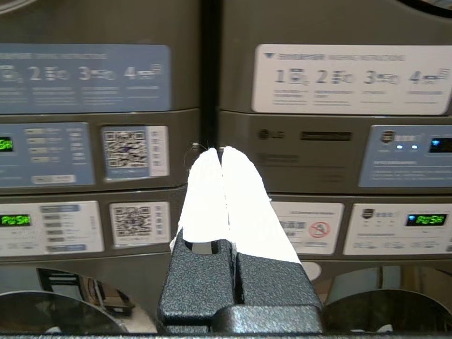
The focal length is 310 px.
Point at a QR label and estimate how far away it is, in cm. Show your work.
Location: (140, 218)
Opposite edges: (112, 225), (169, 222)
Size in pixels = √((169 − 112)² + (225 − 222)²) = 57 px
True size ≈ 10.0 cm
Distance = focal length × true size ÷ size in pixels = 310 × 10.0 ÷ 57 = 54.4 cm
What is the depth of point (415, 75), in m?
0.430
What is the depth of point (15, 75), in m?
0.428
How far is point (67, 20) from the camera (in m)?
0.410
